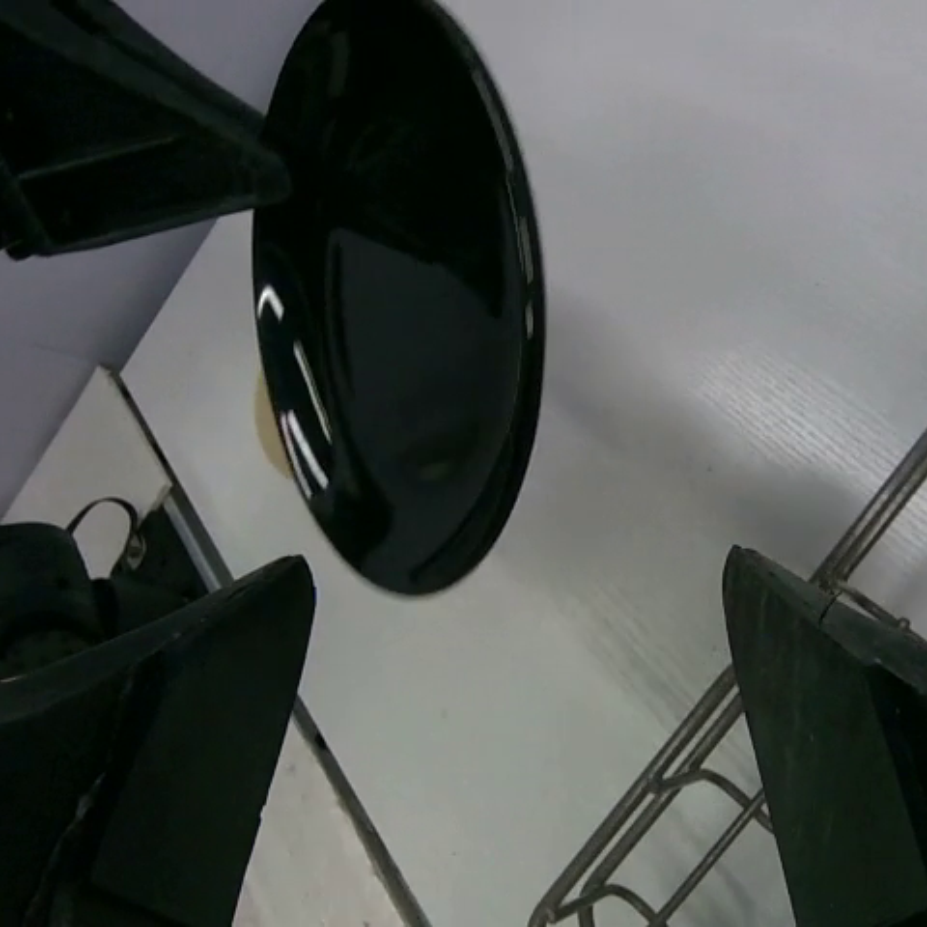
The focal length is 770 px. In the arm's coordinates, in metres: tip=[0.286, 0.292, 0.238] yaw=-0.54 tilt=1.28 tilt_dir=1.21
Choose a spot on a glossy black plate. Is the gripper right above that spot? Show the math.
Glossy black plate: pixel (396, 265)
Going straight down, the gripper lands at: (795, 661)
Offset right in the image ≈ -0.038 m
Offset up in the image ≈ 0.085 m
Image right, in the arm's axes = (cos(yaw), sin(yaw)) = (cos(-0.54), sin(-0.54)) = (0.858, -0.514)
Image up, in the arm's axes = (-sin(yaw), cos(yaw)) = (0.514, 0.858)
Move = offset right × image right + offset up × image up = -0.038 × (0.858, -0.514) + 0.085 × (0.514, 0.858) = (0.011, 0.092) m
New position = tip + move = (0.286, 0.292) + (0.011, 0.092) = (0.297, 0.384) m
Distance to move = √(0.011² + 0.092²) = 0.093 m
Lined up (within 0.02 m)? 0.093 ≥ 0.02, so no
